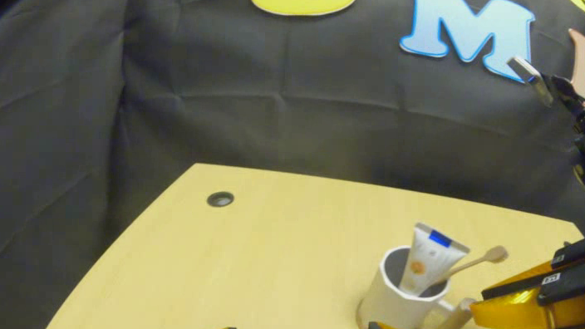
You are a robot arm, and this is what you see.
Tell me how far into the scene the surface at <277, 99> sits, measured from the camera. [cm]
The depth is 76.2 cm.
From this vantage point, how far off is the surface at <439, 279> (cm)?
20.7 cm or so.
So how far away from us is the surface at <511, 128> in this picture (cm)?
58.9 cm, roughly.
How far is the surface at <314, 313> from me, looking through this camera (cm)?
It's about 31.3 cm away.
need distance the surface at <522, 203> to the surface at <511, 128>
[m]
approx 0.325 m
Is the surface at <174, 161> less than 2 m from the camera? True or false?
true
